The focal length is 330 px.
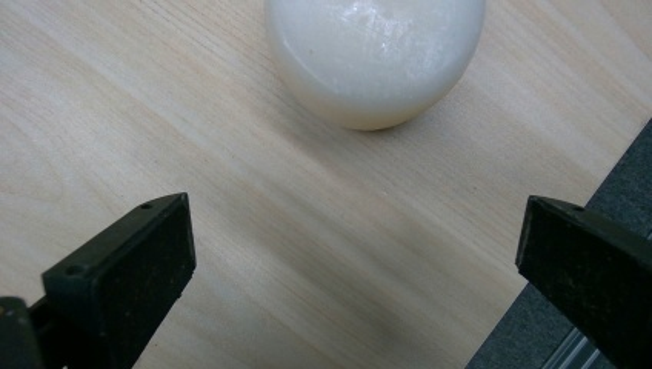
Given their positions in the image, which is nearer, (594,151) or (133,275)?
(133,275)

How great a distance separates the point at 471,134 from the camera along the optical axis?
0.428 ft

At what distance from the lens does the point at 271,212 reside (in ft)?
0.433

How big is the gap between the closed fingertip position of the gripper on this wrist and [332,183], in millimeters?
22

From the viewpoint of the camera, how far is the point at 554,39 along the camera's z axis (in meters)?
0.129

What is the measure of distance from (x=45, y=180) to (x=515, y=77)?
19.0cm

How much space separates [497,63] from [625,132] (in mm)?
58

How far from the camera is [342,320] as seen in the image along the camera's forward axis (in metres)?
0.135

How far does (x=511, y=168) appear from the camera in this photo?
0.430 feet

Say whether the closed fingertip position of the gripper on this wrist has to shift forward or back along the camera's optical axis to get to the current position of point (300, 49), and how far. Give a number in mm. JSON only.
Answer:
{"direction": "back", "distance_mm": 18}

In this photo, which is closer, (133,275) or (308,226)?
(133,275)

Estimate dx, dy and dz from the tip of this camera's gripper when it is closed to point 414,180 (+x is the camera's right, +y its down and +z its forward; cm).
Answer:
(2.6, -1.0, 1.9)

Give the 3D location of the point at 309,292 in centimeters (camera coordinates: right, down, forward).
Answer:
(-0.6, 4.3, 13.4)

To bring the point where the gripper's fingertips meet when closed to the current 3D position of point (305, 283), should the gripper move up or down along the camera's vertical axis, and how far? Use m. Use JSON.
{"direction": "down", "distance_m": 0.031}

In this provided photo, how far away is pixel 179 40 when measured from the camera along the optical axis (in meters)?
0.128

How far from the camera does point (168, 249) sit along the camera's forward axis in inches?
3.03

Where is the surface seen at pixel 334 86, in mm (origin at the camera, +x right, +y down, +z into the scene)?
(3, -28, 95)

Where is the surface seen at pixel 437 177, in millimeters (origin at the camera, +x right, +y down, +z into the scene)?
(44, -3, 131)

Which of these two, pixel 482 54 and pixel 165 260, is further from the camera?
pixel 482 54

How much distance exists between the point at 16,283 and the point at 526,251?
185 millimetres

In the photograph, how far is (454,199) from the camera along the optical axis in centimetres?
13.2

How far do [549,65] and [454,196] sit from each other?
6.3cm

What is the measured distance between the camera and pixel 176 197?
0.276 feet

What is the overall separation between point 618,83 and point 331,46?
12.0 cm

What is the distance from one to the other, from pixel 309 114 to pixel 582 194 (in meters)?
0.113
